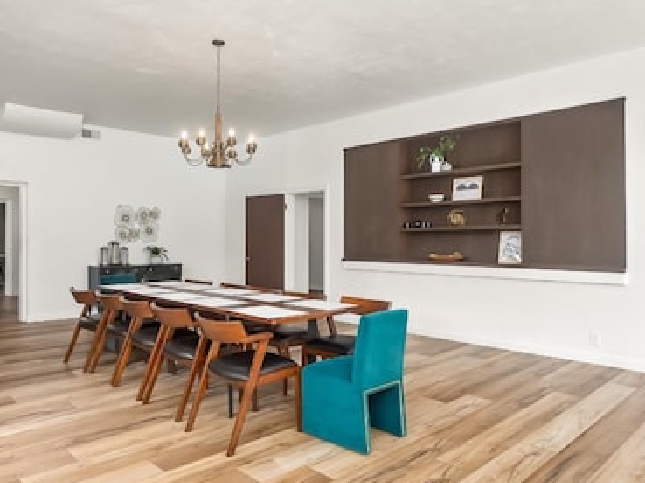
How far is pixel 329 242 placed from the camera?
7.24m

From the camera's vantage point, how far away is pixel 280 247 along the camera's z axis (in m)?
7.92

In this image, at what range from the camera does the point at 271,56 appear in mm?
4626

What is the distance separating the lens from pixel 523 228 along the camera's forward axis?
17.5 ft

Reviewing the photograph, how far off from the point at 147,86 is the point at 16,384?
127 inches

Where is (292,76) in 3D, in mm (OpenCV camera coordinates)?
(-310, -1659, 5167)

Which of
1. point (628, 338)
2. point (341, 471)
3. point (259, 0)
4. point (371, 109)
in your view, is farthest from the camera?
point (371, 109)

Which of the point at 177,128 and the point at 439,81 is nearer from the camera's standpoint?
the point at 439,81

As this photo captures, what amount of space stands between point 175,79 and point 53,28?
1.46 metres

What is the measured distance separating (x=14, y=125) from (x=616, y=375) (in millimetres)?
7095

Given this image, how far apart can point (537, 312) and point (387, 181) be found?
7.59ft

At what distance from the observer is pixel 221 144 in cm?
414

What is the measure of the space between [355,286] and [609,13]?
415cm

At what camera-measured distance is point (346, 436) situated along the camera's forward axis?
2.90 metres

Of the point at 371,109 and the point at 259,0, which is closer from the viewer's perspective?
the point at 259,0

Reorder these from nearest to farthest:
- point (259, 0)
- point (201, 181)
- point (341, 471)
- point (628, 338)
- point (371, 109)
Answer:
point (341, 471)
point (259, 0)
point (628, 338)
point (371, 109)
point (201, 181)

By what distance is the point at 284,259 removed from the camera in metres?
7.89

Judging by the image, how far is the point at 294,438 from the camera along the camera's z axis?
3.06 meters

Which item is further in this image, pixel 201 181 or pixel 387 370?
pixel 201 181

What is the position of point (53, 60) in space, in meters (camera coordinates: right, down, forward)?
(-2.49, -1.67, 4.62)

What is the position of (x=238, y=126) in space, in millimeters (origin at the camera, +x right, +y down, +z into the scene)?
(-1221, -1648, 7375)

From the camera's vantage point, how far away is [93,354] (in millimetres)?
4408

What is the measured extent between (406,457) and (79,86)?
494 centimetres
